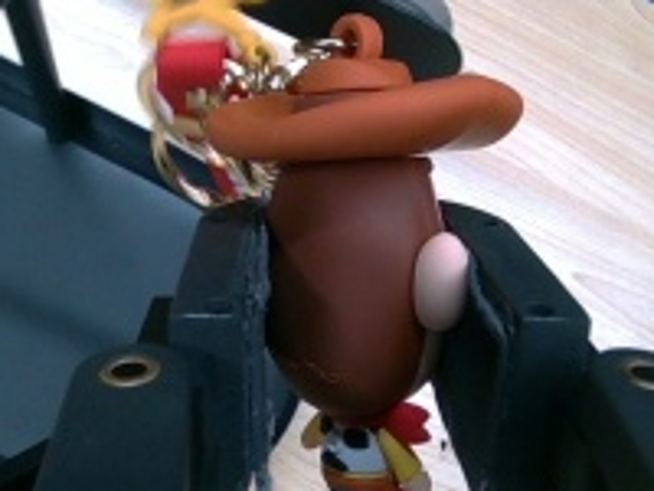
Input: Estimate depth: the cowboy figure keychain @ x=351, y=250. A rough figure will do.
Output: Looks like 0.09 meters.
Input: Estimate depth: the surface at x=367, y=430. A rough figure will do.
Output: Looks like 0.10 meters.
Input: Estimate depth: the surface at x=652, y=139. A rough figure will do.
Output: Looks like 0.39 meters.
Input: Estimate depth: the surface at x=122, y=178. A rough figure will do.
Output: Looks like 0.32 meters.
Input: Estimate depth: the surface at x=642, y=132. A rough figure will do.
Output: Looks like 0.39 meters.
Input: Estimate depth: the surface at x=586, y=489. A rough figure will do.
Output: Looks like 0.07 meters.
